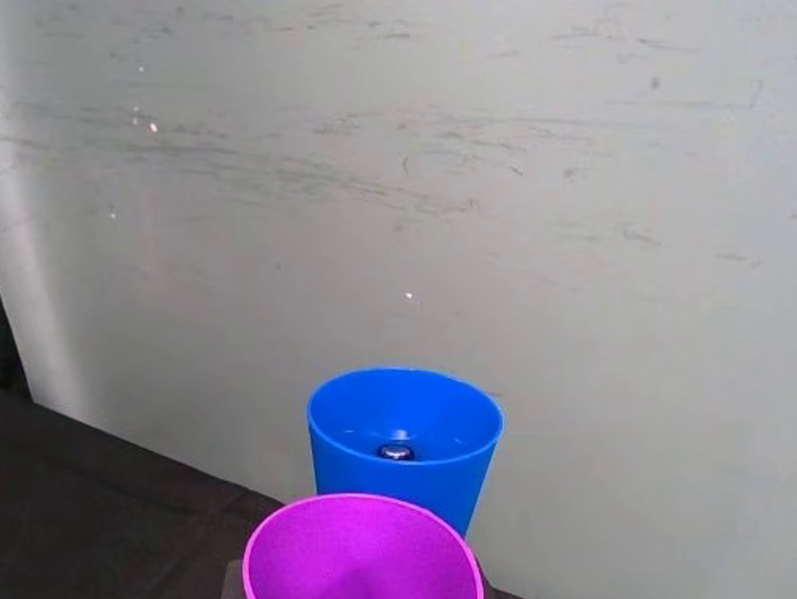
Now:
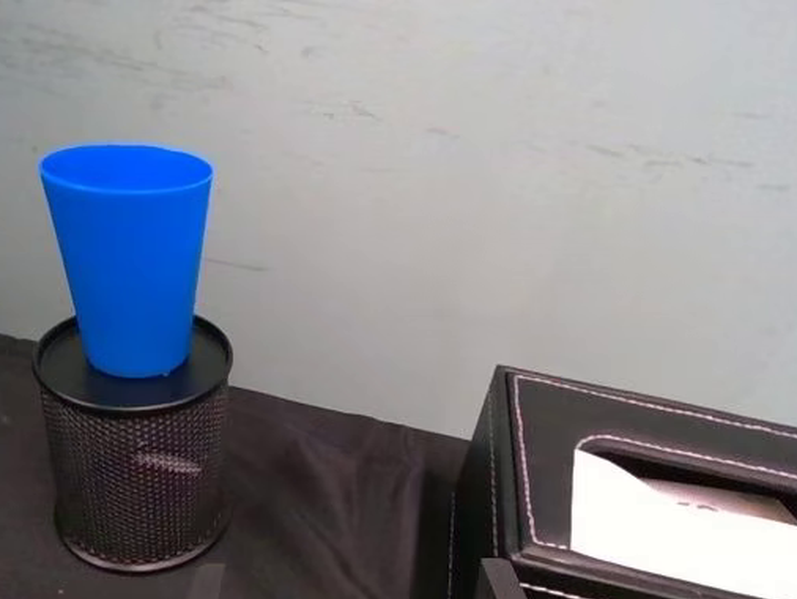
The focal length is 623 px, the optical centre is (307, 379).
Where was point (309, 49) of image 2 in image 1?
[573, 170]
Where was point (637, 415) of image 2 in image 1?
out of view
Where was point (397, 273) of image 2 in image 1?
[667, 413]
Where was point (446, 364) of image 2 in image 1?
[726, 523]
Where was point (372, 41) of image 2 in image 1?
[653, 160]
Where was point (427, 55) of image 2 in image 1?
[727, 173]
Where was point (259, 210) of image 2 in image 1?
[501, 335]
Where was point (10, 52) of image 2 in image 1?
[264, 181]
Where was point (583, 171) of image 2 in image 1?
out of view
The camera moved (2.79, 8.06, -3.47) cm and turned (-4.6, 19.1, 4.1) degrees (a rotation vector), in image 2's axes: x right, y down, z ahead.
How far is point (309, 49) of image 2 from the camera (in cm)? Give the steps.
Match in image 1: (573, 170)
Lens distortion: small
Corrected for the turn = (573, 170) rotated by (4.6, -19.1, -4.1) degrees = (339, 120)
Disparity in y = 120 - 49 = 71 px
Pixels from centre = 120 - 379 = -259 px
Depth = (focal length * move down - pixels from centre * move ahead) / disparity = (623 * 8.06 - (-259) * (-3.47)) / 71 = (5021.38 - 898.73) / 71 = 4122.65 / 71 = 58.1 cm
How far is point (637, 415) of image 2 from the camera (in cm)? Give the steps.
Match in image 1: out of view, so can't triangulate
Estimated depth ~ 28.0 cm
